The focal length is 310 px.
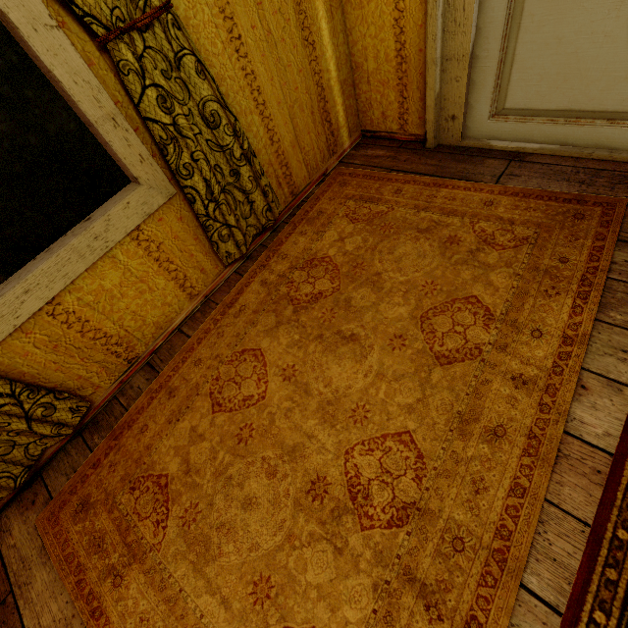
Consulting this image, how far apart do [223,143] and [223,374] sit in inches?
43.9

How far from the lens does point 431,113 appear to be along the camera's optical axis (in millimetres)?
1979

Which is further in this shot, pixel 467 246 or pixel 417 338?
pixel 467 246

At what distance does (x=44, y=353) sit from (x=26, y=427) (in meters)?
0.30

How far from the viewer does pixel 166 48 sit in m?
1.21

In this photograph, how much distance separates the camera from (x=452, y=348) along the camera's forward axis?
4.31ft

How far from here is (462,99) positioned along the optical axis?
186cm

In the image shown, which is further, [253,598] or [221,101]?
[221,101]

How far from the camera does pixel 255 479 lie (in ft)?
4.05

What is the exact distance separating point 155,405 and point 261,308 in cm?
72

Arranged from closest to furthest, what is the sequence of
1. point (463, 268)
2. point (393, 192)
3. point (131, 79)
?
1. point (131, 79)
2. point (463, 268)
3. point (393, 192)

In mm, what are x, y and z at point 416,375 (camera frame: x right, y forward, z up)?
(422, 1291, -252)

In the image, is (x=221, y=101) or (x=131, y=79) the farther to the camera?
(x=221, y=101)

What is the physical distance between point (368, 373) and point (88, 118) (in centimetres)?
148

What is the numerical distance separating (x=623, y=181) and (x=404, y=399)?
5.23ft

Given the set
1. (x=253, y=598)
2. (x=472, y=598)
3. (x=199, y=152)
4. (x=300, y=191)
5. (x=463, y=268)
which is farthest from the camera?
(x=300, y=191)

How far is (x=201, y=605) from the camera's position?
3.45 feet

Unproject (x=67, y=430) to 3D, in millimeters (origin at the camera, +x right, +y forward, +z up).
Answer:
(-1123, 1429, -529)

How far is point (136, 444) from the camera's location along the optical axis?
1467 mm

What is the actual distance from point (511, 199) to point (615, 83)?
0.63 meters

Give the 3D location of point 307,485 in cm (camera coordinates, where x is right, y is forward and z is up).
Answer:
(-2, 117, -64)

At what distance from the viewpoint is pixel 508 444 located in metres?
1.07

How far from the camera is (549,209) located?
1580 mm
